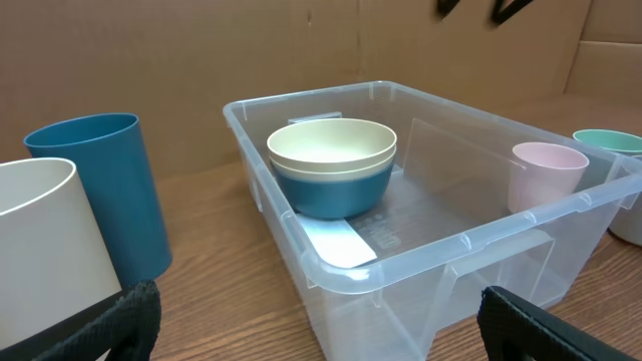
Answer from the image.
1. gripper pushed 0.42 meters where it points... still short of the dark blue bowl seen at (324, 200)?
no
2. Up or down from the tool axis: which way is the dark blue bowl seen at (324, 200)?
down
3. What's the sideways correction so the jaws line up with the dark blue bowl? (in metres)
0.002 meters to the right
